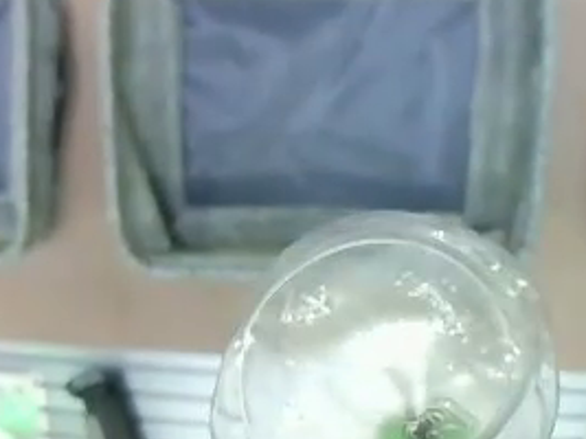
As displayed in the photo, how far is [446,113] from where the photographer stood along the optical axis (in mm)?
575

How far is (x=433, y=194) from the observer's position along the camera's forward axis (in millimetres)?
589

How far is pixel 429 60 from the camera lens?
1.860ft

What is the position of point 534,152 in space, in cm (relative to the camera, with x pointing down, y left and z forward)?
(-4.5, -15.8, 51.7)

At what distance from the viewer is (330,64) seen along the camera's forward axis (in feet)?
1.881

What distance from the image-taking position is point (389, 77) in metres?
0.573

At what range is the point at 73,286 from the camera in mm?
636

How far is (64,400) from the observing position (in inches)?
31.74

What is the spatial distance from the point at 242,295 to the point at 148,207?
0.108 metres

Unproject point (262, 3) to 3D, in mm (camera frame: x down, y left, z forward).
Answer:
(-154, 24, 565)

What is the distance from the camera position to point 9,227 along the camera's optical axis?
0.611 metres

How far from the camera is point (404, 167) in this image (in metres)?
0.587

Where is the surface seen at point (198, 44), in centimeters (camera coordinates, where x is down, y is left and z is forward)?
(-12.6, 7.0, 57.5)
